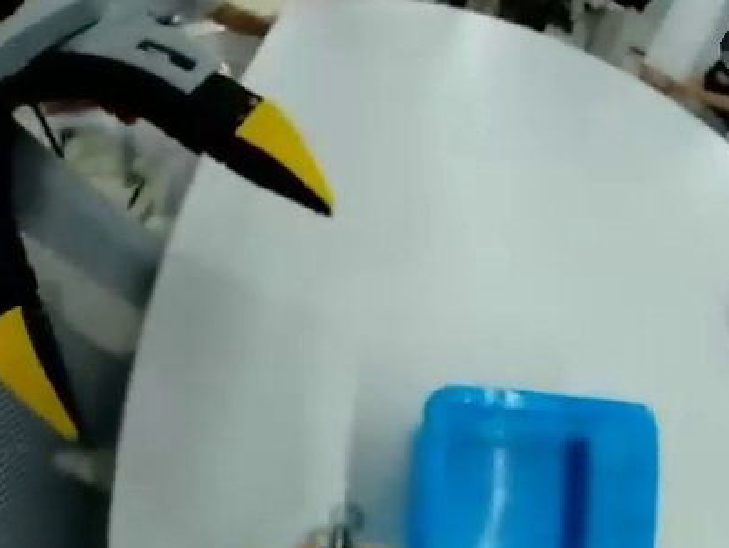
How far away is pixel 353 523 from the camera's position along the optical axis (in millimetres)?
150

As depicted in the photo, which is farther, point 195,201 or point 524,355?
point 195,201

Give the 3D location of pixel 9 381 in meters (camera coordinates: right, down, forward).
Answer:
(-0.106, 0.024, 0.076)

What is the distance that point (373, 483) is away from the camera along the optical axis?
0.164 meters

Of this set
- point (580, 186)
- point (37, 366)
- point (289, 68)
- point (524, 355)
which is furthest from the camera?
point (289, 68)

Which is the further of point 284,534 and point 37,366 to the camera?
point 284,534

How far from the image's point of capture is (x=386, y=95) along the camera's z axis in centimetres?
32.2

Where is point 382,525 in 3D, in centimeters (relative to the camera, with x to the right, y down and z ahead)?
(1.0, 11.6, 15.3)

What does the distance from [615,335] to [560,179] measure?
13.9 cm

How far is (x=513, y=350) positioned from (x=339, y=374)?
100 millimetres

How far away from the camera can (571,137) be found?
0.334 metres

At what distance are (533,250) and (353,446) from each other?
6.87 inches

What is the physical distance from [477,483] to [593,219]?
0.228 m

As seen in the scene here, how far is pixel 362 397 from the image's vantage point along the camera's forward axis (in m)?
0.185

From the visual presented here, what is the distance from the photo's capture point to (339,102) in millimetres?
310

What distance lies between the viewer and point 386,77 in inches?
13.42

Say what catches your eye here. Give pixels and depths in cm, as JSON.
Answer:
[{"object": "blue container", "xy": [529, 519], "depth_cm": 15.6}]

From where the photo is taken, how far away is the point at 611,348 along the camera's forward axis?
217 millimetres
